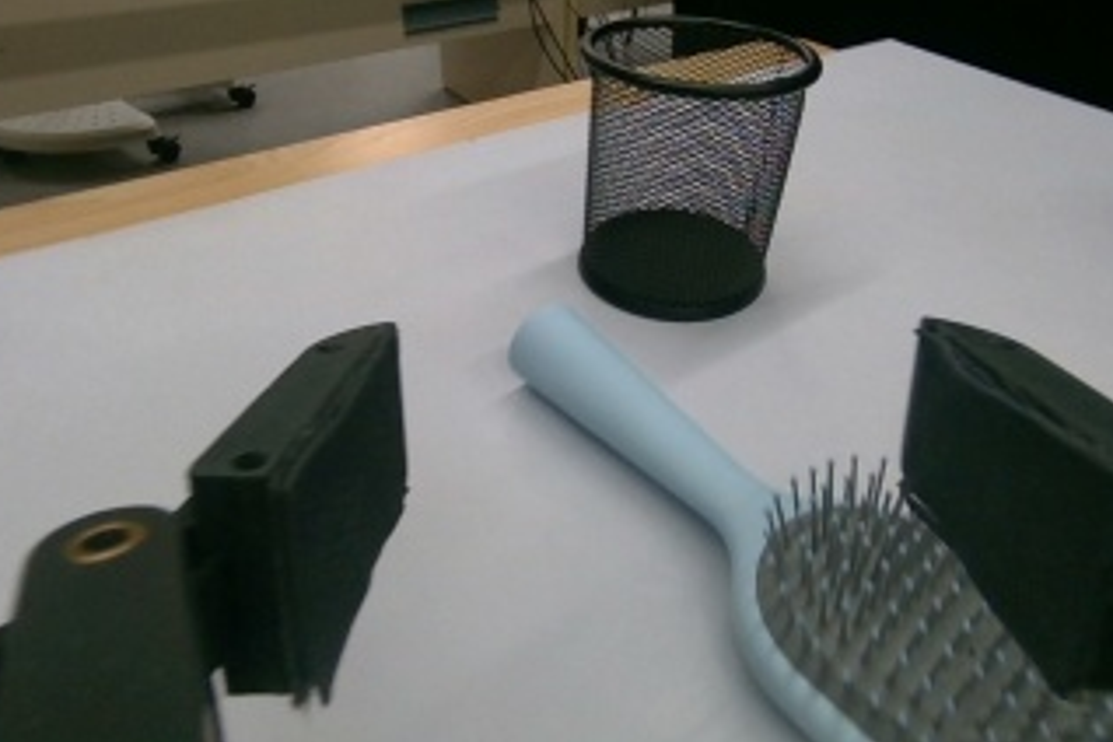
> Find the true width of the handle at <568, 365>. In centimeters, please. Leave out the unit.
2.2
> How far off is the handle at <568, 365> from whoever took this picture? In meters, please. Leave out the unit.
0.254
